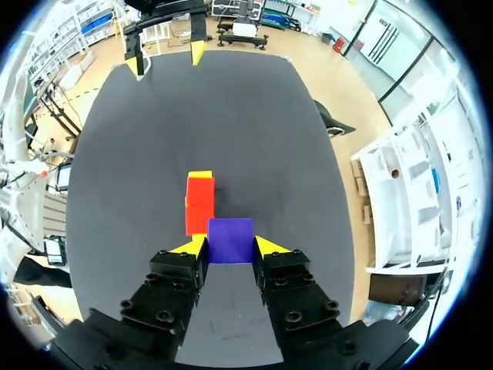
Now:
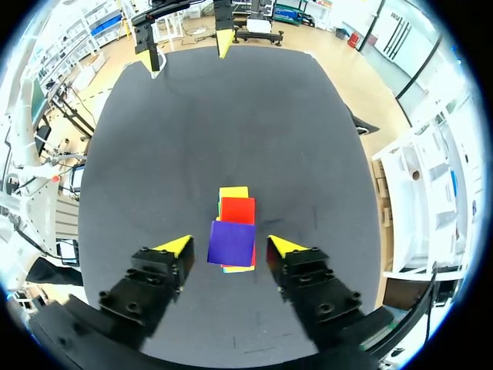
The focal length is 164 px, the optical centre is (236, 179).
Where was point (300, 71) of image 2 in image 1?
[277, 75]
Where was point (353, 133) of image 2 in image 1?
[324, 133]
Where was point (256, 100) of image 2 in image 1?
[232, 102]
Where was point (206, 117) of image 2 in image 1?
[185, 118]
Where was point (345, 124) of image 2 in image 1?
[316, 125]
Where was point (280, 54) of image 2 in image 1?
[258, 58]
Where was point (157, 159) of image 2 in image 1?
[140, 156]
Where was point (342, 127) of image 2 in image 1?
[314, 128]
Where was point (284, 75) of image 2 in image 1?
[261, 78]
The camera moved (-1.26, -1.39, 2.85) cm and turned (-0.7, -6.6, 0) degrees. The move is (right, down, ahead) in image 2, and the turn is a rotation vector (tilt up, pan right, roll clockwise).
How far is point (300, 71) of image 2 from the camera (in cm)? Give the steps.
Match in image 1: (277, 75)
Lens distortion: too large to triangulate
Depth ≈ 37.2 cm
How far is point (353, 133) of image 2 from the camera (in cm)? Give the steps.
Match in image 1: (324, 133)
Lens distortion: too large to triangulate
Depth ≈ 31.0 cm
